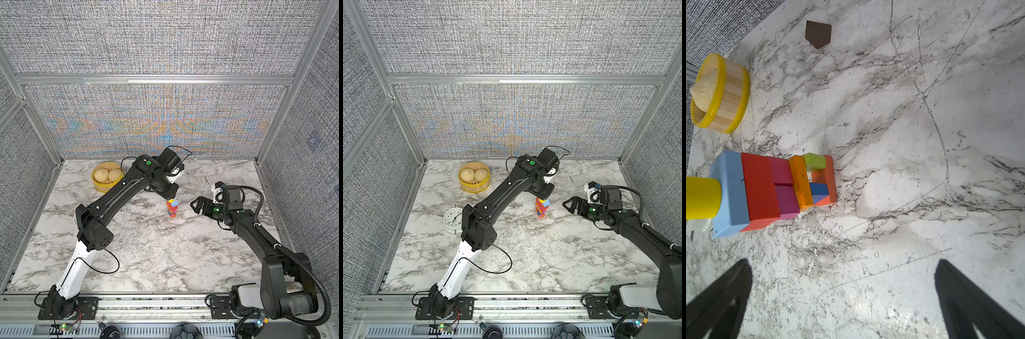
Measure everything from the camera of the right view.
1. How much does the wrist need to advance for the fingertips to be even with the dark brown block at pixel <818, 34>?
28.4 centimeters.
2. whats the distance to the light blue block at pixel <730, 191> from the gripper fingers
10.5 centimeters away.
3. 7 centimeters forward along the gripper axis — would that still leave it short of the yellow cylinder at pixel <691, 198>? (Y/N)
N
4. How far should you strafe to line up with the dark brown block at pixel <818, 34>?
I'd say 3.6 centimeters to the left.
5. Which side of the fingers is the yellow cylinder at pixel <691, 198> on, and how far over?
Looks like 10.5 centimeters to the left.
